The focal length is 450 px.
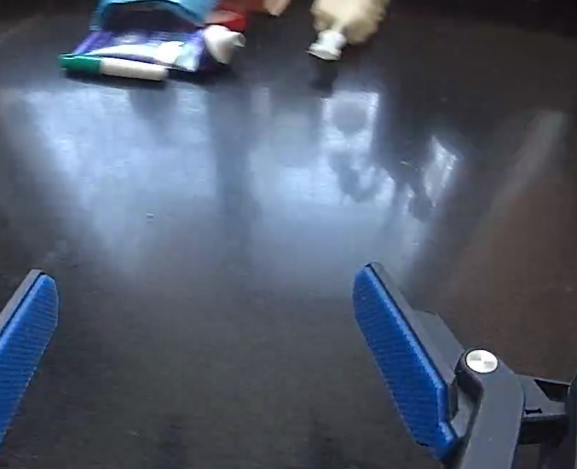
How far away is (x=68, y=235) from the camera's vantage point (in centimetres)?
22.4

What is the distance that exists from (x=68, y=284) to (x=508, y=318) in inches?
8.79

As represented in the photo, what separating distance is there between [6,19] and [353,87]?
0.392 metres

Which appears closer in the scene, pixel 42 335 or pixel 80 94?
pixel 42 335

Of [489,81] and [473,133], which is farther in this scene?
[489,81]

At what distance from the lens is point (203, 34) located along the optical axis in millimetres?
301

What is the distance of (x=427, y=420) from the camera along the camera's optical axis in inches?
3.10

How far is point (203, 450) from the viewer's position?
0.550 feet

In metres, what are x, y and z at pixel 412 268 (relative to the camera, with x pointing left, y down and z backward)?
(-0.063, 0.018, -0.218)

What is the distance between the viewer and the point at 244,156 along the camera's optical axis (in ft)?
0.849

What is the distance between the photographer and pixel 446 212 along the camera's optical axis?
23.7cm

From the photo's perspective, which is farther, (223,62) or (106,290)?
(223,62)

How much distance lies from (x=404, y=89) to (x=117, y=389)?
0.857ft

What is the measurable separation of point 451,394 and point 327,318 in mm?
126

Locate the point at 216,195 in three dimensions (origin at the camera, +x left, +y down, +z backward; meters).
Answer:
(0.040, -0.022, -0.242)

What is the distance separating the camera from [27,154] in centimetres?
25.9

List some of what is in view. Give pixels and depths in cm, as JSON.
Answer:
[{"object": "squeezed toothpaste tube", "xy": [177, 47], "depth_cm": 30.4}, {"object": "black counter", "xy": [205, 206], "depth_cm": 23.8}, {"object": "crumpled cream bottle", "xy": [350, 11], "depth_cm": 30.2}]

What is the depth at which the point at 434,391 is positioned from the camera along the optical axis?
0.260ft
